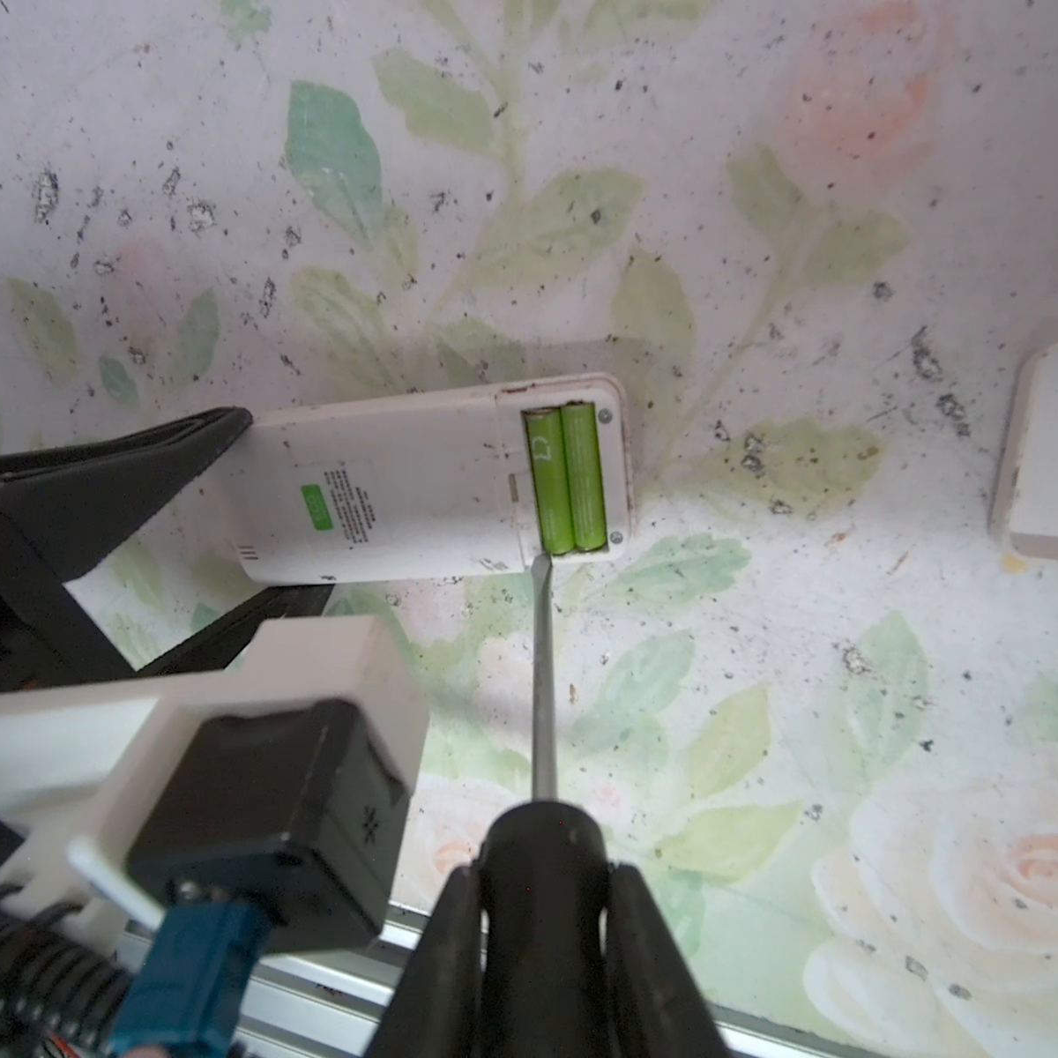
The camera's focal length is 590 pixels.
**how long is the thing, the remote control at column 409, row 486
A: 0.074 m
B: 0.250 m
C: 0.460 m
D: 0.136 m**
D

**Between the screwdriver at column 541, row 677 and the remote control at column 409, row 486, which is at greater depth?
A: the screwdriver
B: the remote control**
B

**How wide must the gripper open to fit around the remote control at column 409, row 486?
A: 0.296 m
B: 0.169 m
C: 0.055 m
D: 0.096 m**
C

